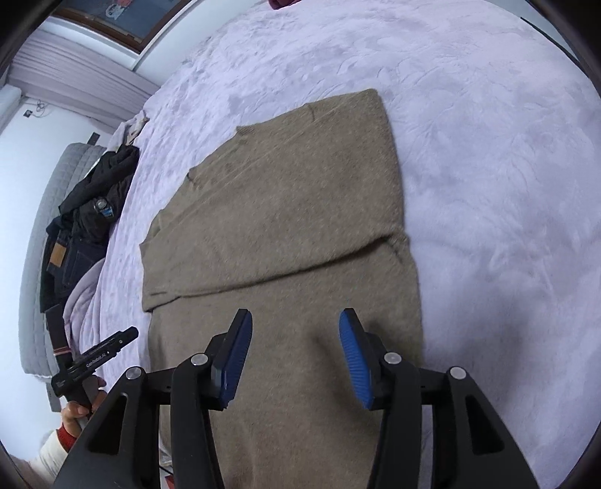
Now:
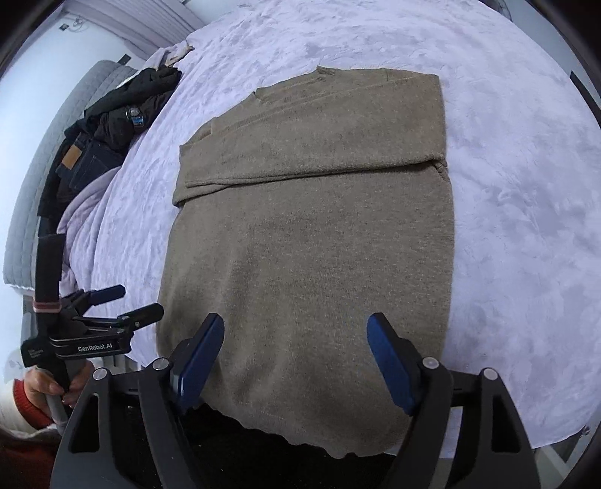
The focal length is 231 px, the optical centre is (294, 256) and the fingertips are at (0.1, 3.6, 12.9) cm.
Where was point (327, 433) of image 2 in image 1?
out of view
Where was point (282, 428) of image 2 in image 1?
out of view
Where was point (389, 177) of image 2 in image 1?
[327, 276]
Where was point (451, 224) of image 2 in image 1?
[416, 336]
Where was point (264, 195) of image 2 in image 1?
[206, 311]
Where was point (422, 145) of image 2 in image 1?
[365, 216]
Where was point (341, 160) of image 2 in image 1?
[266, 266]
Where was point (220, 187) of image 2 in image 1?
[174, 296]
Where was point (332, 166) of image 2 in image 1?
[257, 276]
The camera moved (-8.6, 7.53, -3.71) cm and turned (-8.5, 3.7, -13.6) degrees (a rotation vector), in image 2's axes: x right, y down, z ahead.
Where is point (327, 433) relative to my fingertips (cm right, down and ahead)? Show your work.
In image 1: out of view, so can't triangulate
Estimated depth ≈ 17.9 cm
Right of the camera ≈ 3.2 cm
Down from the camera ≈ 17.7 cm
From the fingertips = (right, down, depth) - fingertips = (3.2, 17.7, 17.9) - (0.1, 3.6, 12.9) = (3.1, 14.1, 5.0) cm
Between the fingers? no
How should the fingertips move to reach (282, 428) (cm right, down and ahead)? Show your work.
In image 1: out of view, so can't triangulate
Estimated depth ≈ 20.0 cm
Right of the camera ≈ -1.4 cm
Down from the camera ≈ 18.7 cm
From the fingertips = (right, down, depth) - fingertips = (-1.4, 18.7, 20.0) - (0.1, 3.6, 12.9) = (-1.5, 15.1, 7.1) cm
Between the fingers? no
